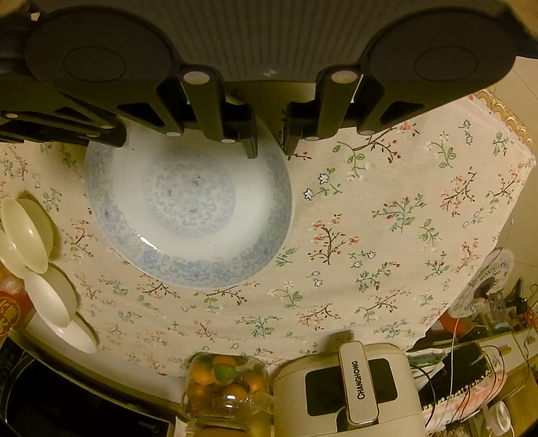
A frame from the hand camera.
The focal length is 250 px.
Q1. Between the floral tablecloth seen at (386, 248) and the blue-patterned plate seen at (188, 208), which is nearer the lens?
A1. blue-patterned plate

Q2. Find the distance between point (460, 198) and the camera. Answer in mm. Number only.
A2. 213

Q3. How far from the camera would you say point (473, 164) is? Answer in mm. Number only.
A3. 193

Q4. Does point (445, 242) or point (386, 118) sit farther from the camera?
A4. point (445, 242)

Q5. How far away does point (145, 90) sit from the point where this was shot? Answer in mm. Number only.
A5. 61

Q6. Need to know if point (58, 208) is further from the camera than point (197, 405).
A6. No

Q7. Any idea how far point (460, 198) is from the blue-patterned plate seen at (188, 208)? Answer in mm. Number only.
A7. 277

